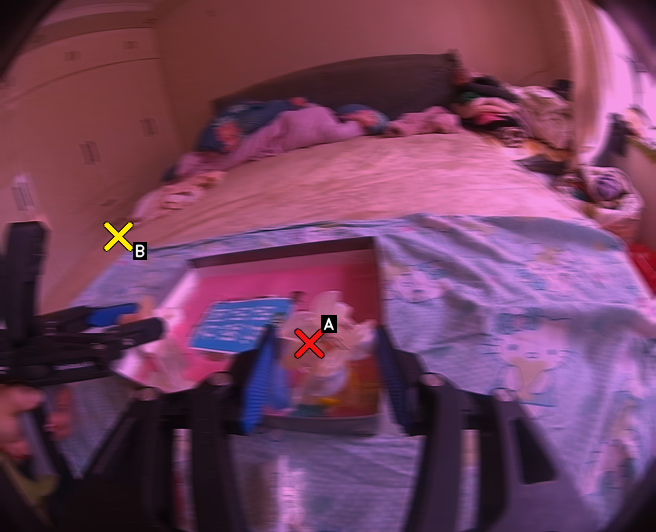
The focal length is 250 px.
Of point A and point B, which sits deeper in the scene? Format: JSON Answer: {"answer": "point B"}
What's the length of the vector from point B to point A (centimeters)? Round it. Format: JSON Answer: {"answer_cm": 121}
